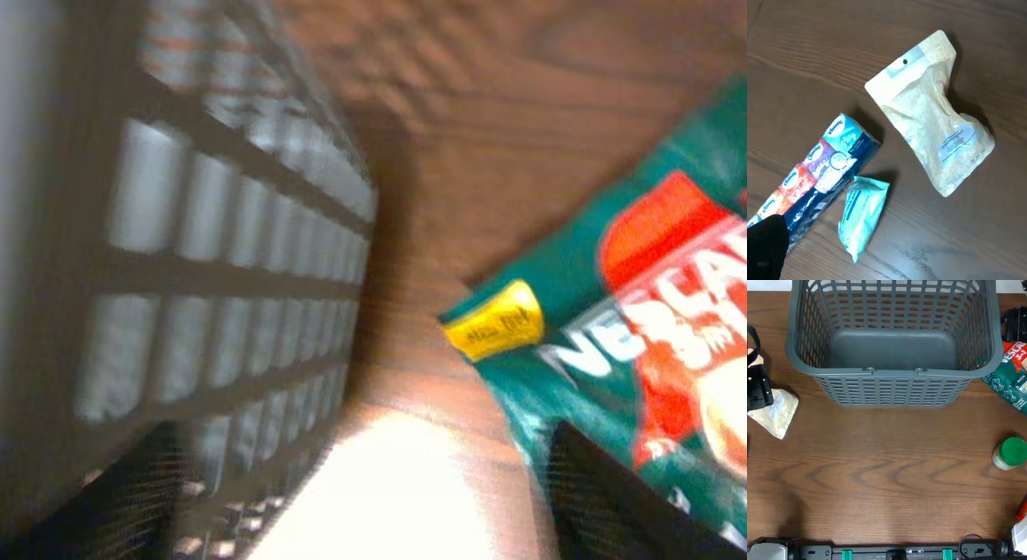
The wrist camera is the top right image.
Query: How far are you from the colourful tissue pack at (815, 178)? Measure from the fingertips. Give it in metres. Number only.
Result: 0.314
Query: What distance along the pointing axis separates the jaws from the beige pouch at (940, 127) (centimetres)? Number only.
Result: 26.9
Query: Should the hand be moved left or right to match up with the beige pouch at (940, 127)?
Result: right
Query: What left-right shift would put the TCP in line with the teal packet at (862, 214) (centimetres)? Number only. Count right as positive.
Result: -4.2
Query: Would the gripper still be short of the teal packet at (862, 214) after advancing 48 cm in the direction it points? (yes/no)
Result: no
